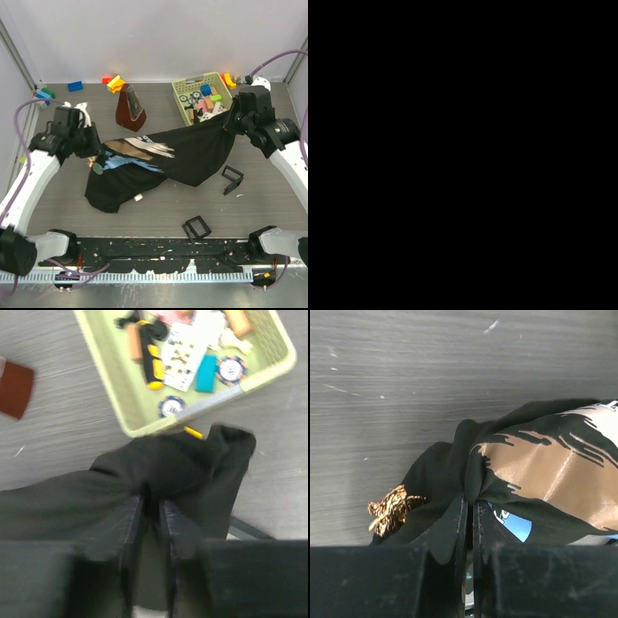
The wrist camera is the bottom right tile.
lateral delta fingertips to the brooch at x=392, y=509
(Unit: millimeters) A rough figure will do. It's 44 mm left.
